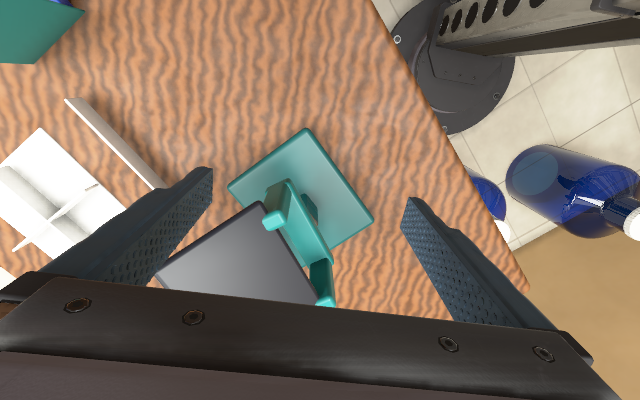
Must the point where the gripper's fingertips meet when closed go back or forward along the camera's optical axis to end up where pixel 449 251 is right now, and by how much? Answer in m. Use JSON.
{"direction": "back", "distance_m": 0.062}

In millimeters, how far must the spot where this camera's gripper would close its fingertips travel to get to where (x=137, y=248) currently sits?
114

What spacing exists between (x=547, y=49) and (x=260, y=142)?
0.751m

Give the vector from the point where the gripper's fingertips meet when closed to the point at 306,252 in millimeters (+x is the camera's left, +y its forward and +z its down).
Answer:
(11, 187, 68)

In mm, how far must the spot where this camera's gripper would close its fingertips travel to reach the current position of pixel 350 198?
255

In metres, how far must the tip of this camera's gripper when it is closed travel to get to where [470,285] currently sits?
0.112

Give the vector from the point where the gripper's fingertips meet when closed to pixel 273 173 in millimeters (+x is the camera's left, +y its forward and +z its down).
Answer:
(60, 232, -37)

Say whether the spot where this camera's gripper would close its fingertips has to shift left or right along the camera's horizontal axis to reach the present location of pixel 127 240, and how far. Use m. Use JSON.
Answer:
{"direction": "left", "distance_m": 0.062}

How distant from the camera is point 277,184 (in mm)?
370

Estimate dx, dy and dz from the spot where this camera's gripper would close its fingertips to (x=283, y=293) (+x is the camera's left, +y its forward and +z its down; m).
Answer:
(0.030, 0.103, 0.094)

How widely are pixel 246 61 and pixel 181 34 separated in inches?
3.30

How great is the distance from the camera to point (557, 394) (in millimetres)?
65

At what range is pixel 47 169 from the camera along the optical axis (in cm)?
44.1

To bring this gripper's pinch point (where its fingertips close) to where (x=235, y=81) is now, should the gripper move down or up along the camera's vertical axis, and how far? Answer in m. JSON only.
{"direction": "up", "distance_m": 0.155}

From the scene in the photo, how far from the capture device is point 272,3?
0.377 metres

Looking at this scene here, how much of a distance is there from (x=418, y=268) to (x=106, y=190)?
50.3 centimetres

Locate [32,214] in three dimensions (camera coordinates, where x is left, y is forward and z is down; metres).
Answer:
(0.432, 0.466, 0.022)

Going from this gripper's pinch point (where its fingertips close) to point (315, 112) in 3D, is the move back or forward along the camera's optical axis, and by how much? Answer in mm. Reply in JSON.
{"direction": "forward", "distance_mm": 217}

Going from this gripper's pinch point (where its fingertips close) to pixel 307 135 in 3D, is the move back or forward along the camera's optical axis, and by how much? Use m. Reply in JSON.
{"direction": "forward", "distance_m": 0.214}

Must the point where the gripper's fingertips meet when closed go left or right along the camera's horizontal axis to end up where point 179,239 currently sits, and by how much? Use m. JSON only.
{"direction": "left", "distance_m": 0.063}
